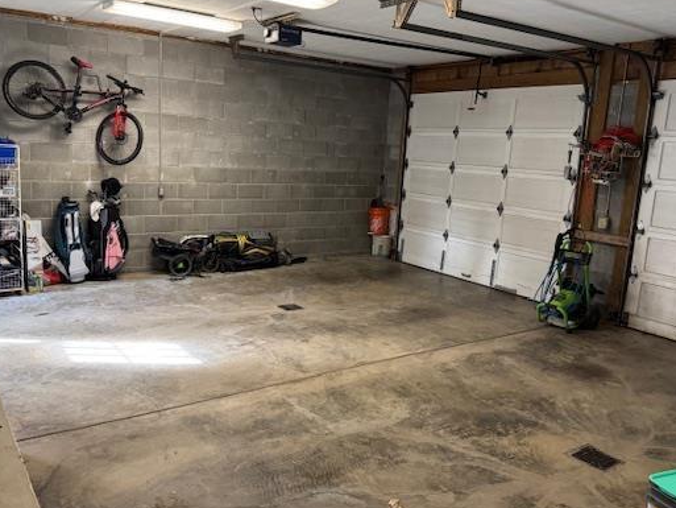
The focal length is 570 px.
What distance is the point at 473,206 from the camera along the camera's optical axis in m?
7.24

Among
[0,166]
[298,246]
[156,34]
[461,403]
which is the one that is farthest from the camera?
[298,246]

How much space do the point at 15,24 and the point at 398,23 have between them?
388 centimetres

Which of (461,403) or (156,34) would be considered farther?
(156,34)

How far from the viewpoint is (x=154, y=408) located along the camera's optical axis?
3.40 metres

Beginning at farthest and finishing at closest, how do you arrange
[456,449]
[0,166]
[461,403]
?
1. [0,166]
2. [461,403]
3. [456,449]

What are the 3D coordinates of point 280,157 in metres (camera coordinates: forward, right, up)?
(7.58, -0.78, 1.30)

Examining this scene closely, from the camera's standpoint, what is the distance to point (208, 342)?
14.9ft

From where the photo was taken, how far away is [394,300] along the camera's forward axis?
615 centimetres

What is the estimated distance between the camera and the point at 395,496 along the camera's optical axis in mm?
2713

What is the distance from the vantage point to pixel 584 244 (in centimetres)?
598

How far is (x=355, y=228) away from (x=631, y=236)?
12.8 ft

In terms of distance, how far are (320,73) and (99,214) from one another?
11.5 feet

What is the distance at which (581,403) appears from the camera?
3.88 m

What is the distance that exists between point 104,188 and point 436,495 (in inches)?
197

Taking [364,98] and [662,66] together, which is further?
[364,98]

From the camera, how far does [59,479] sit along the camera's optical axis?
2.65 meters

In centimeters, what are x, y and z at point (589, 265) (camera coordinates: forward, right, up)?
(595, 261, -12)

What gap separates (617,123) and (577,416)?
132 inches

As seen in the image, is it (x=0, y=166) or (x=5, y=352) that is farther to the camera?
(x=0, y=166)

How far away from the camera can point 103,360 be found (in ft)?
13.3

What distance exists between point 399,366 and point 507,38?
11.6 feet

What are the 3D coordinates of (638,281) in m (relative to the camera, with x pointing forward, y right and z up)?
(5.62, 2.94, -0.27)
